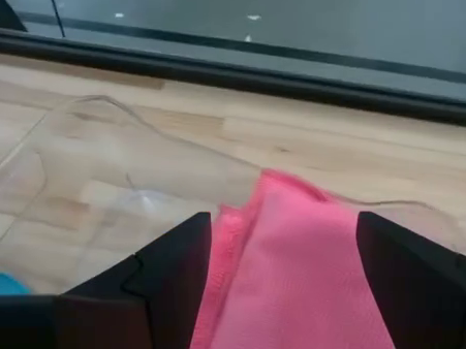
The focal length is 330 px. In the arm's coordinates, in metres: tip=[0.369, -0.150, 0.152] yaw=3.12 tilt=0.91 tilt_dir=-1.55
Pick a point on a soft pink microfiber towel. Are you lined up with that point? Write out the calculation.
Soft pink microfiber towel: at (288, 300)
Going straight down, the gripper lands at: (287, 266)
Gap right in the image ≈ -0.001 m
Gap up in the image ≈ -0.015 m
Image right, in the arm's axes = (cos(yaw), sin(yaw)) = (cos(3.12), sin(3.12)) = (-1.000, 0.022)
Image up, in the arm's axes = (-sin(yaw), cos(yaw)) = (-0.022, -1.000)
Move = gap right × image right + gap up × image up = -0.001 × (-1.000, 0.022) + (-0.015) × (-0.022, -1.000) = (0.001, 0.015) m
Goal = tip + move = (0.369, -0.150) + (0.001, 0.015) = (0.370, -0.135) m
Length of the move = √(0.001² + 0.015²) = 0.015 m
Lined up (within 0.02 m)? 0.015 < 0.02, so yes
